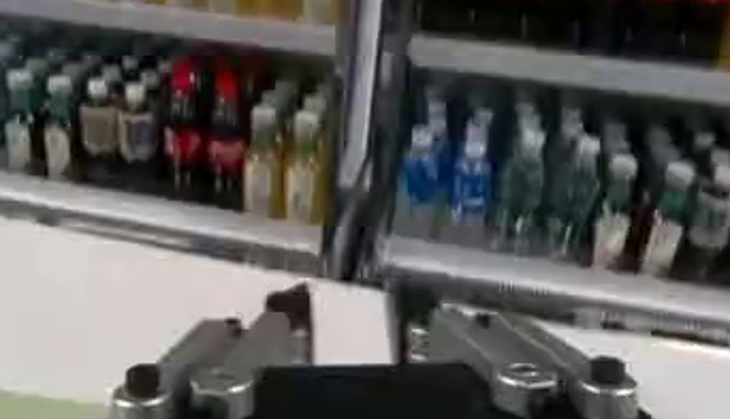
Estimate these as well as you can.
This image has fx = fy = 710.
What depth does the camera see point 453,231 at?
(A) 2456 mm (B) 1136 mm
(B)
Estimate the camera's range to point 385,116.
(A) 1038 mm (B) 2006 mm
(A)
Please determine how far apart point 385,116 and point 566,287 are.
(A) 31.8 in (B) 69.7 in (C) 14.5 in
(C)
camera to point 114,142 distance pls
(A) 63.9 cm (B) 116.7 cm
(B)
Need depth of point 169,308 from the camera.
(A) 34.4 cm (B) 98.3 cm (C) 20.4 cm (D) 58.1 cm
(A)
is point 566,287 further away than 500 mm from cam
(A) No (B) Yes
(B)
